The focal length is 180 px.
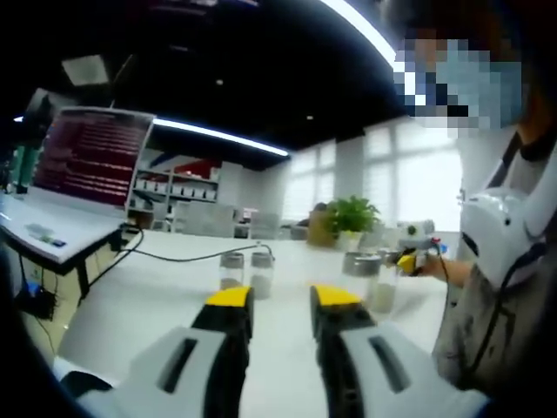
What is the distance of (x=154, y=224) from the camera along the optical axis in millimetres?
2691

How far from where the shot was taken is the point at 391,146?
8.067 feet

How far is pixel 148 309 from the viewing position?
18.7 cm

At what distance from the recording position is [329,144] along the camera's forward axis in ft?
12.064

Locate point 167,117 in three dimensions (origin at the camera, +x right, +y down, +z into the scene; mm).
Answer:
(-2535, -1975, 3051)

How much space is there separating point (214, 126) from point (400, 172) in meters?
3.906

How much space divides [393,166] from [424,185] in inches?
24.10

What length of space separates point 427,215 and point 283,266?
2.373m

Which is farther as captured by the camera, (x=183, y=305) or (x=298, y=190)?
(x=298, y=190)

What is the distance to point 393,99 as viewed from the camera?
2139 mm

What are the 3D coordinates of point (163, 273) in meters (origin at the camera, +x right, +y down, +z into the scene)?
(-0.289, 0.161, 0.349)

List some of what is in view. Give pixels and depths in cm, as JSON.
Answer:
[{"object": "plant", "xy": [351, 218], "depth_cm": 110.6}]

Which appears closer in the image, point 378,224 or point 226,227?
point 378,224

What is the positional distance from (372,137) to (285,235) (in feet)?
8.179

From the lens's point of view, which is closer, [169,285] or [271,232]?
[169,285]

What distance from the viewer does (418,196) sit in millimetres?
2047

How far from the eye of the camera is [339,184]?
132.28 inches

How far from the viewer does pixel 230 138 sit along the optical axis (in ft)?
12.267
